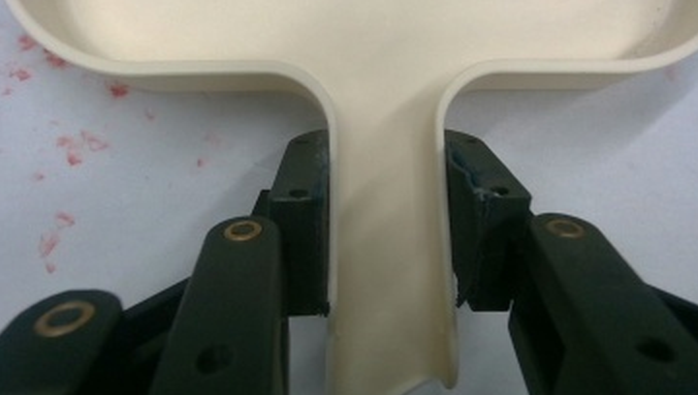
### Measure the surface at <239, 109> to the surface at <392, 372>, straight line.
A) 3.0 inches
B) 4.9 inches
A

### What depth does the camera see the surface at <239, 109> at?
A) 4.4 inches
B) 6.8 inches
A

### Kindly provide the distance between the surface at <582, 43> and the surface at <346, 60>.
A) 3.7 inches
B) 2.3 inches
B

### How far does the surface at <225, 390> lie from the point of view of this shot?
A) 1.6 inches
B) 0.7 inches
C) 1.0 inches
A

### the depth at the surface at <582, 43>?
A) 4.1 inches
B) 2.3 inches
A

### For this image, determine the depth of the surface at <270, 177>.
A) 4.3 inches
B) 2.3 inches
A

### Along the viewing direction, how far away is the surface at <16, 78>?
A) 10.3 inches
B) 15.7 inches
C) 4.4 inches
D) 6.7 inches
C

